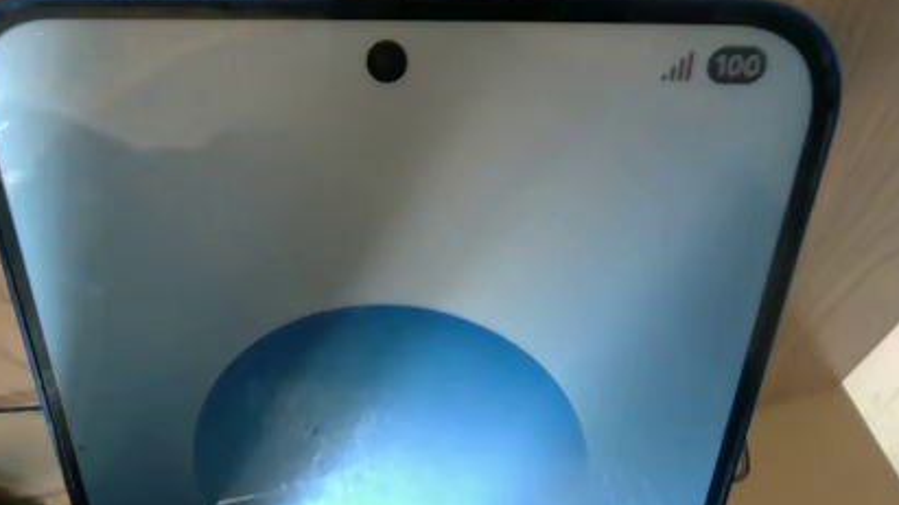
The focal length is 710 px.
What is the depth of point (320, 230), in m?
0.07
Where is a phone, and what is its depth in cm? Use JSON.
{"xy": [401, 219], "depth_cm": 7.3}
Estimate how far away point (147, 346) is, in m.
0.08
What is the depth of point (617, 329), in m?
0.08
